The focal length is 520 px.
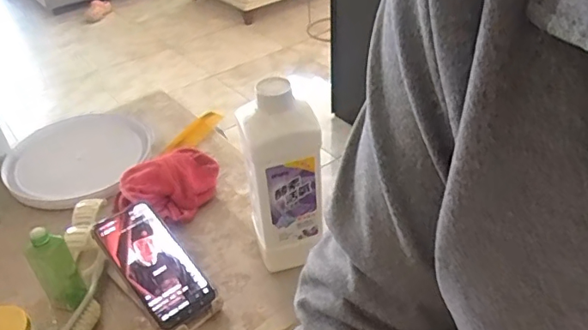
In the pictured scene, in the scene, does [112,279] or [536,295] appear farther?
[112,279]

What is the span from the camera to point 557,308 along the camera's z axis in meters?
0.201

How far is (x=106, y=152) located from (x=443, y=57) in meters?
0.773

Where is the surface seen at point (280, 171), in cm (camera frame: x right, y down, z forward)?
(-1.5, 0.6, 54.9)

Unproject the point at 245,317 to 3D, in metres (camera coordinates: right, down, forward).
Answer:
(-0.056, 0.174, 0.593)

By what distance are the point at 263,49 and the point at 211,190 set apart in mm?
2192

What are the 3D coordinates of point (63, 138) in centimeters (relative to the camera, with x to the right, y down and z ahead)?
(-39.0, -4.5, 87.6)

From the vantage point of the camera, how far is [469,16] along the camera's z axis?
0.202m

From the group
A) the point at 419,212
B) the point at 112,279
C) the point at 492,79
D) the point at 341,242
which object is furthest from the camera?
the point at 112,279

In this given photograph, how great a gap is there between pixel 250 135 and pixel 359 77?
1.773 m

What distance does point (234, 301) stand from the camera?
2.008 ft

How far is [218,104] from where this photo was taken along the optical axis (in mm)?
2520

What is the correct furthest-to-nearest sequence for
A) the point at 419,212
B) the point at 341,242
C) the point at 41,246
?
the point at 41,246, the point at 341,242, the point at 419,212

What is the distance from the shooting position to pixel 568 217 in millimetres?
196

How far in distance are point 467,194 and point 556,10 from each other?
0.237 ft

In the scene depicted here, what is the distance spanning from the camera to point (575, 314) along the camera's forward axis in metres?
0.198

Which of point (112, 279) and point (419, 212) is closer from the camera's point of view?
point (419, 212)

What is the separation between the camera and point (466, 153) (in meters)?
0.202

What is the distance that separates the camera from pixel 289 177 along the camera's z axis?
21.99 inches

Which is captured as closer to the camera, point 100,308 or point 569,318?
point 569,318

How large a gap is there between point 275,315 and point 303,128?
22.0 cm

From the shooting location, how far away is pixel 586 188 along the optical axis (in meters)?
0.191

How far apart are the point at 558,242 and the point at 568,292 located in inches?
0.76
